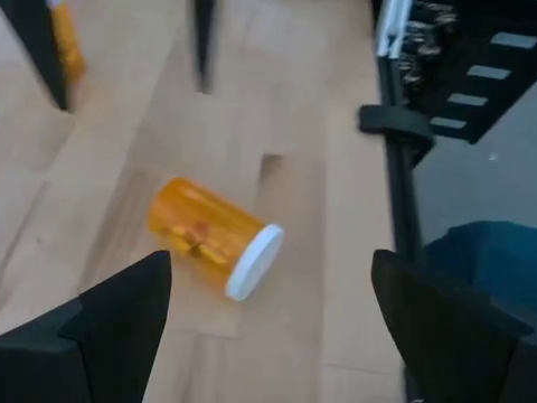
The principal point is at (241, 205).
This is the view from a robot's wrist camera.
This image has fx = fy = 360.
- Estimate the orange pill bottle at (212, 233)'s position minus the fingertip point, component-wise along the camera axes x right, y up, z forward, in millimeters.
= [-25, 4, 77]
